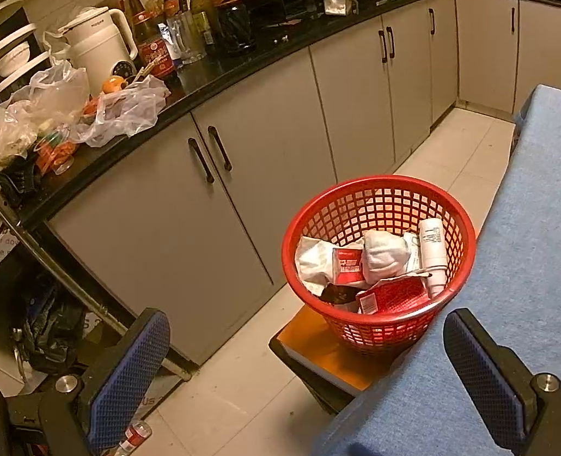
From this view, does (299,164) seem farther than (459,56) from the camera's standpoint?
No

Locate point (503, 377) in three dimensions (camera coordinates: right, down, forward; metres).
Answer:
(0.056, 0.039, 0.065)

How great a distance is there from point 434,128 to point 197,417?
1.748 meters

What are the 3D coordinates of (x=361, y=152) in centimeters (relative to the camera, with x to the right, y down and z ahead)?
(30.3, -28.2, 120.5)

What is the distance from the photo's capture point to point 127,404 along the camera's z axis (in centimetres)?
7.9

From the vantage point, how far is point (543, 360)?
0.657 feet

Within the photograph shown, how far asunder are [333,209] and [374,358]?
8.14 inches

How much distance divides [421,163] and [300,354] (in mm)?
1288

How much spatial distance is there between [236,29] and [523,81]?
59.26 inches

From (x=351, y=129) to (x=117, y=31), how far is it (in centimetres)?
81.1

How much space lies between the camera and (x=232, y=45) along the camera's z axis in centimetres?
75.1

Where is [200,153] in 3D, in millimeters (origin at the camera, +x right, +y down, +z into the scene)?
(-184, -167, 737)

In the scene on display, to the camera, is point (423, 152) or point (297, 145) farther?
point (423, 152)

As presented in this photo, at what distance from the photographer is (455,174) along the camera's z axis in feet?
4.457

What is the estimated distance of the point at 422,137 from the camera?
153.3 cm

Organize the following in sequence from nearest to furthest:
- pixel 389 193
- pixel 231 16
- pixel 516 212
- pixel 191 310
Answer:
pixel 516 212 < pixel 389 193 < pixel 231 16 < pixel 191 310

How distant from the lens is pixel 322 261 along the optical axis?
355 mm

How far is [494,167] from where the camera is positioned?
1315 millimetres

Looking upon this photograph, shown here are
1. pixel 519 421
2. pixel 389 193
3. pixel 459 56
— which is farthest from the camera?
pixel 459 56

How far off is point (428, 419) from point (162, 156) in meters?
0.671

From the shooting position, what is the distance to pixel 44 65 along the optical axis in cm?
69.8

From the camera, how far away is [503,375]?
0.065 m

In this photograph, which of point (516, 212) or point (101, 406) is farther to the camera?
point (516, 212)
